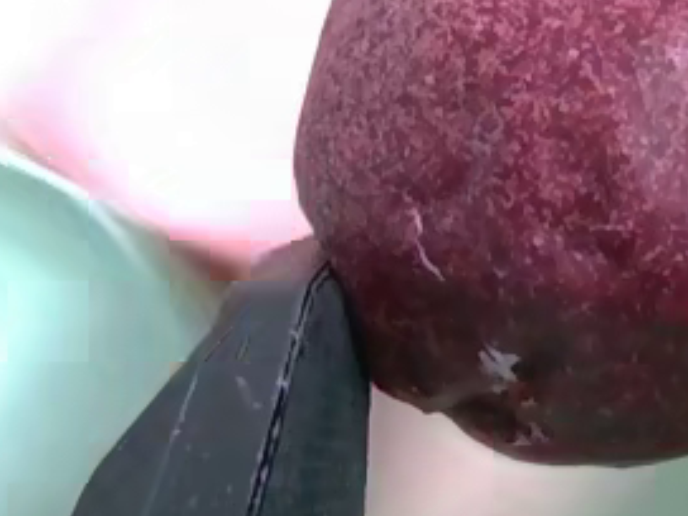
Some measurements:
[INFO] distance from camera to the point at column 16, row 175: 201 millimetres
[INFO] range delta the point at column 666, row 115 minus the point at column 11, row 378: -110 millimetres
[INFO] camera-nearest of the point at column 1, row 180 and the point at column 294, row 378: the point at column 294, row 378
